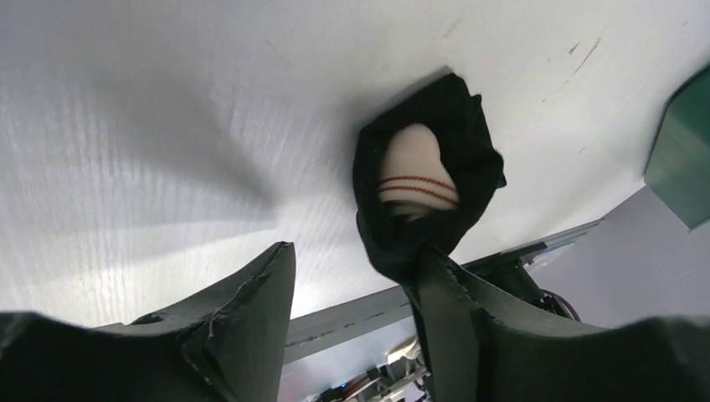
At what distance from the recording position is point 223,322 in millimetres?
73

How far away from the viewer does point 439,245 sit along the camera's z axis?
0.14 meters

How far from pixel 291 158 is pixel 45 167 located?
0.07 m

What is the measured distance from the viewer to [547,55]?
160 millimetres

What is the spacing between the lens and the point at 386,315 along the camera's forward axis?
0.42m

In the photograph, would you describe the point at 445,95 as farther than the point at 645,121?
No

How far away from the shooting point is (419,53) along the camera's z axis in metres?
0.12

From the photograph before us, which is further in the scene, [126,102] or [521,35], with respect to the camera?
[521,35]

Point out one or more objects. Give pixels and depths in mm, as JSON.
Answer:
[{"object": "white table", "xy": [126, 126], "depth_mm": 95}]

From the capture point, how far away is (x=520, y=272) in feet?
1.57

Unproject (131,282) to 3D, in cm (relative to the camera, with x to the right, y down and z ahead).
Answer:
(-9.4, 3.4, 15.0)

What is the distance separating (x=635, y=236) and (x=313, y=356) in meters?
0.59

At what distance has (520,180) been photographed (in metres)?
0.28

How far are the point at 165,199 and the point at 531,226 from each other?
38.7cm

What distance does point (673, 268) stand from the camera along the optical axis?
59.5cm

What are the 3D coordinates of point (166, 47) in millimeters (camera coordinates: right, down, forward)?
(-45, -35, 85)

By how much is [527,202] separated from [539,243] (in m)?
0.24

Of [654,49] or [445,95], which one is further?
[654,49]
